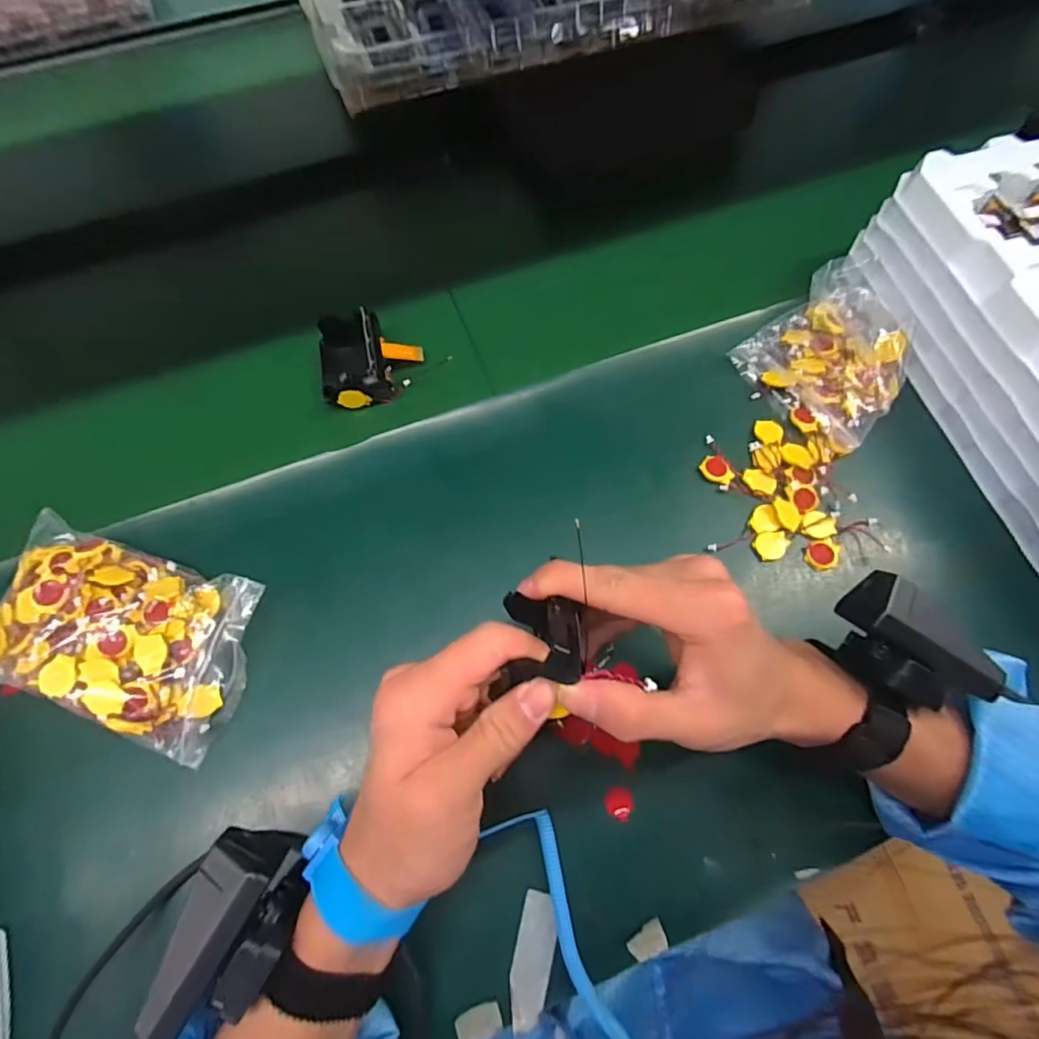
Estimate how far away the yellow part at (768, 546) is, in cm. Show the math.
Endpoints: (751, 545), (790, 545)
Real size ≈ 2.7 cm
Size in the image = 790 - 751 = 39 px
Focal length ≈ 530 px
Distance from the camera = focal length × real size / size in the image = 530 × 2.7 / 39 = 36.7 cm
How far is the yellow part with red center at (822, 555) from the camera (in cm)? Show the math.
Endpoints: (803, 555), (840, 555)
Real size ≈ 2.5 cm
Size in the image = 840 - 803 = 37 px
Distance from the camera = focal length × real size / size in the image = 530 × 2.5 / 37 = 35.8 cm
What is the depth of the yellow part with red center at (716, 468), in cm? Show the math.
Endpoints: (704, 458), (729, 483)
Real size ≈ 2.6 cm
Size in the image = √((729 - 704)² + (483 - 458)²) = 35 px
Distance from the camera = focal length × real size / size in the image = 530 × 2.6 / 35 = 39.4 cm
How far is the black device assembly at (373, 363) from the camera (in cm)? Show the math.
Endpoints: (319, 358), (425, 358)
Real size ≈ 8.3 cm
Size in the image = 425 - 319 = 106 px
Distance from the camera = focal length × real size / size in the image = 530 × 8.3 / 106 = 41.5 cm
